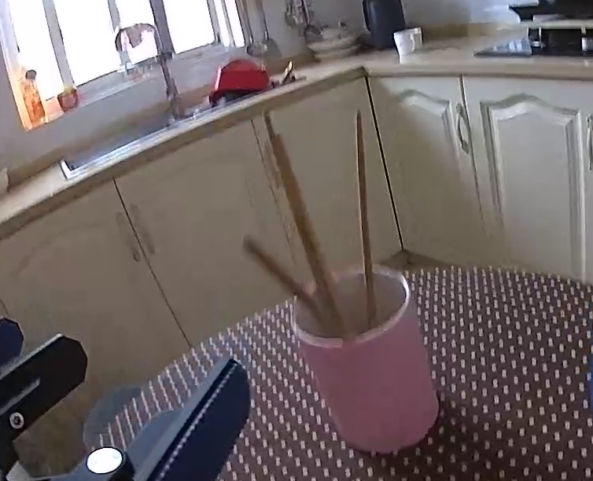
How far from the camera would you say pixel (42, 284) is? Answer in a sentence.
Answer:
From where the picture was taken, pixel (42, 284) is about 3.8 ft away.
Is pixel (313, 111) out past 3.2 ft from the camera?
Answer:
yes
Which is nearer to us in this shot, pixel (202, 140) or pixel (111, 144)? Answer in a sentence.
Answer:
Checking pixel (202, 140) against pixel (111, 144), the one with less depth is pixel (202, 140).
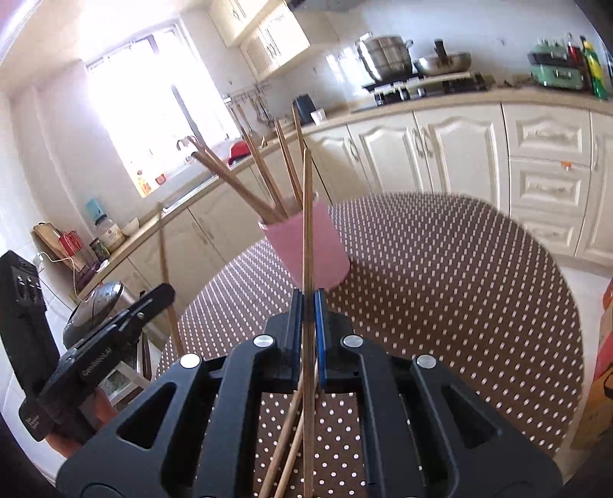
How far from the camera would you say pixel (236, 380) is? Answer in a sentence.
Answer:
From where the picture was taken, pixel (236, 380) is about 0.2 ft away.
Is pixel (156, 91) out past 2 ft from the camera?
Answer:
yes
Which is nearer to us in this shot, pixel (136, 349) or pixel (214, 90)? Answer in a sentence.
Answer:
Checking pixel (136, 349) against pixel (214, 90), the one with less depth is pixel (136, 349).
